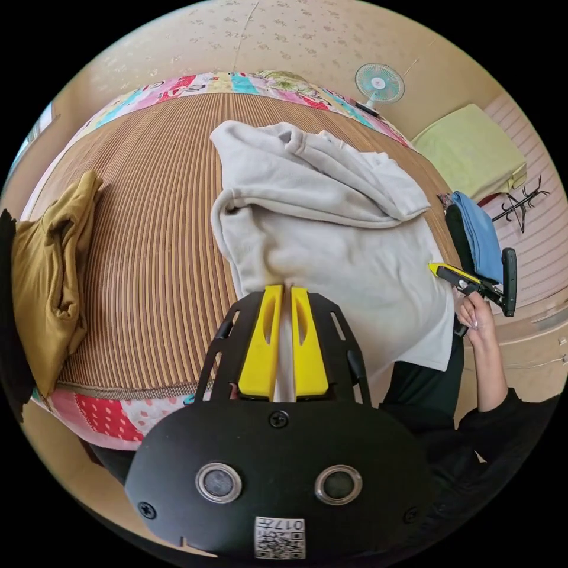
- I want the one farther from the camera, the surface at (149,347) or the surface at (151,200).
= surface at (151,200)
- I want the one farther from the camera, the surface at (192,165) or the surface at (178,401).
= surface at (192,165)
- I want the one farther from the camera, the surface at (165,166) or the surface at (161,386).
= surface at (165,166)
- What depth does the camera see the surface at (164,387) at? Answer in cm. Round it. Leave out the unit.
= 12
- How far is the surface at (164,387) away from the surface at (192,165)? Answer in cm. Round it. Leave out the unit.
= 30
